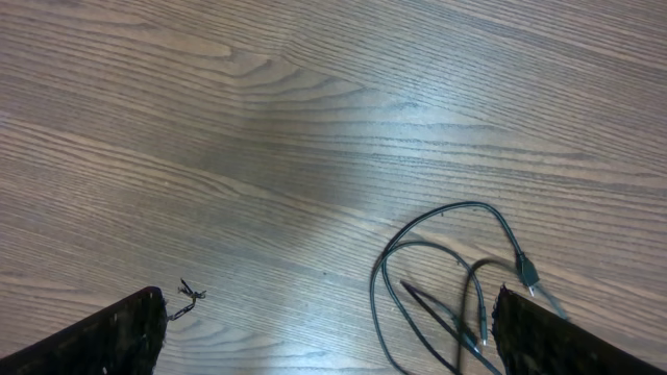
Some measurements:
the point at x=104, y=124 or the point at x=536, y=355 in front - the point at x=536, y=355
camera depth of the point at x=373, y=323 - 37 cm
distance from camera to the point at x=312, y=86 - 33 cm
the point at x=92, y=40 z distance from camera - 32 cm
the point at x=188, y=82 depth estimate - 33 cm
